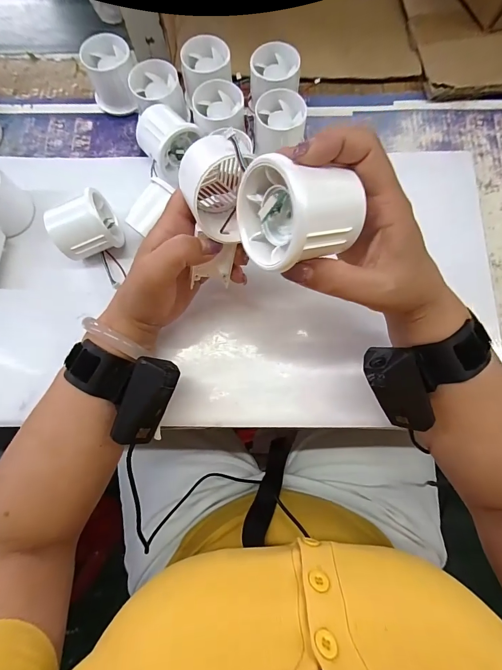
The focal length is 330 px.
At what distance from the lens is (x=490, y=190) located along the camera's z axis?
35.3 centimetres

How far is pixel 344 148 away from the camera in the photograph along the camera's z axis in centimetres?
16.7

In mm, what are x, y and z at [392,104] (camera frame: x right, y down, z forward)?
(163, -265, 382)

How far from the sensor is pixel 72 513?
26.7 centimetres

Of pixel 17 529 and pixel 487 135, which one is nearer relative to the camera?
pixel 17 529

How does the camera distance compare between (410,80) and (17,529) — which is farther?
(410,80)

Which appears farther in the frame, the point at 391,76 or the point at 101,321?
the point at 391,76

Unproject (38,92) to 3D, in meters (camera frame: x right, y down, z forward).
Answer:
(-0.257, -0.293, 0.402)

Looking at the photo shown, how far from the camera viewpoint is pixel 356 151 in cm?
16.9

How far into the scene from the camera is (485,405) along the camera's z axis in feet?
0.811

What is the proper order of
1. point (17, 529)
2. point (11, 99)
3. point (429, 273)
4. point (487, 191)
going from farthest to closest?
1. point (11, 99)
2. point (487, 191)
3. point (17, 529)
4. point (429, 273)

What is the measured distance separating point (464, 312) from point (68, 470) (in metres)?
0.316

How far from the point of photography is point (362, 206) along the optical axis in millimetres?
179

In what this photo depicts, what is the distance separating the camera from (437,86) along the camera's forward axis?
0.365m

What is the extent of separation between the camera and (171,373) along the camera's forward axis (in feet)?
0.836

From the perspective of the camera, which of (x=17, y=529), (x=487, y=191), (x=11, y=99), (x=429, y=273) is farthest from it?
(x=11, y=99)

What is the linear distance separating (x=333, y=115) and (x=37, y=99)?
35.6 cm

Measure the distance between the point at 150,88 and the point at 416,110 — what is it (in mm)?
298

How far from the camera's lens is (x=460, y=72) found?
36.7cm

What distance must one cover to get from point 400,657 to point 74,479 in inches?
9.34

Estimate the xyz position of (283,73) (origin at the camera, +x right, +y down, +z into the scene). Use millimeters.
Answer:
(35, -276, 351)

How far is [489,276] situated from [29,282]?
48.3 cm

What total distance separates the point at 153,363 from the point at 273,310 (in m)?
0.148
